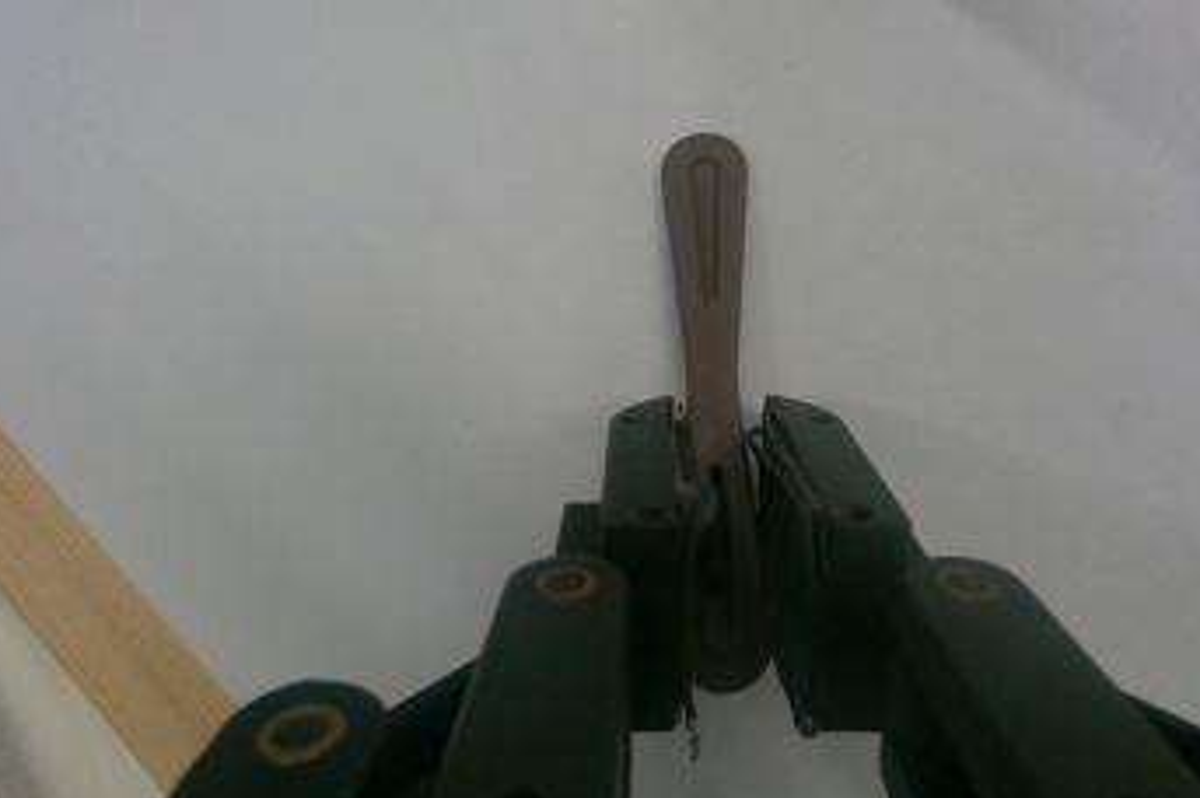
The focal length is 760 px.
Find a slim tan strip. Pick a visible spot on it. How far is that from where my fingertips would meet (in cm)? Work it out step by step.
Where the fingertips would meet: at (716, 463), depth ~ 11.2 cm
Slim tan strip: at (141, 673), depth ~ 12.6 cm
Forward = object depth - fingertip depth = 12.6 - 11.2 = 1.4 cm
Right of the fingertips ~ -9.5 cm
Down from the fingertips ~ 3.6 cm
Distance = sqrt(forward**2 + right**2 + down**2) = sqrt(1.4**2 + (-9.5)**2 + 3.6**2) = 10.3 cm
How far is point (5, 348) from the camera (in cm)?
13.5
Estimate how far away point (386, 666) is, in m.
0.120
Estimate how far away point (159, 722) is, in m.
0.125
